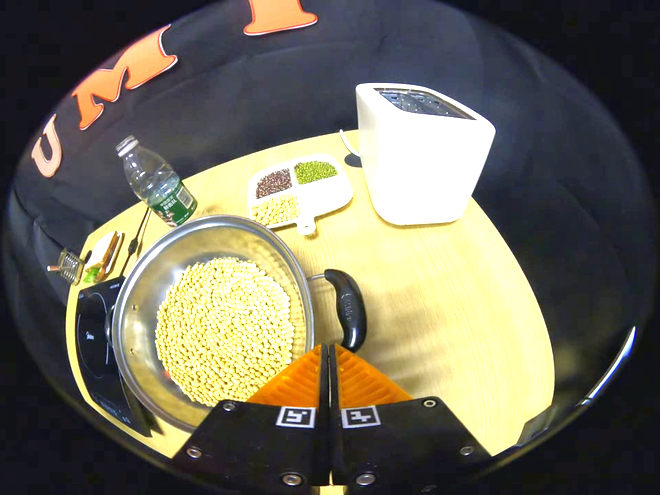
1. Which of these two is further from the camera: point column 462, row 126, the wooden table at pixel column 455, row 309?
The farther one is the wooden table at pixel column 455, row 309.
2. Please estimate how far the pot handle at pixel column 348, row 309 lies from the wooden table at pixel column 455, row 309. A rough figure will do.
Around 5 inches, point to point.
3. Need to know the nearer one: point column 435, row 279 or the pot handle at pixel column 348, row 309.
The pot handle at pixel column 348, row 309 is the nearer one.
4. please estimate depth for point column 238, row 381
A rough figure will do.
Roughly 7 inches from the viewpoint.
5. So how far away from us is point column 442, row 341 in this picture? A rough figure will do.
7 inches from the camera.
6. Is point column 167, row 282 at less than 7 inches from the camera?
No
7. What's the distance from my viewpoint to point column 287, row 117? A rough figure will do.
I'd say 17 inches.
